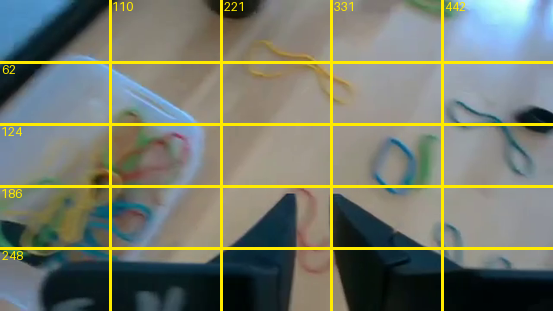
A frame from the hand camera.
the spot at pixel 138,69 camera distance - 32.0 centimetres
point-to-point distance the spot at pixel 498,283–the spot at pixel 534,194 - 45.2 centimetres
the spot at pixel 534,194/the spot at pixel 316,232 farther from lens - the spot at pixel 534,194
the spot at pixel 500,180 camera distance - 36.0 centimetres
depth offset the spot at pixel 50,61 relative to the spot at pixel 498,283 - 27.2 centimetres
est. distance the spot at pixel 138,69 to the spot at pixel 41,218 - 18.1 centimetres
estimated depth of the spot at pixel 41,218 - 26.3 centimetres
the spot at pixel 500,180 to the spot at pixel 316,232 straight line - 25.7 centimetres
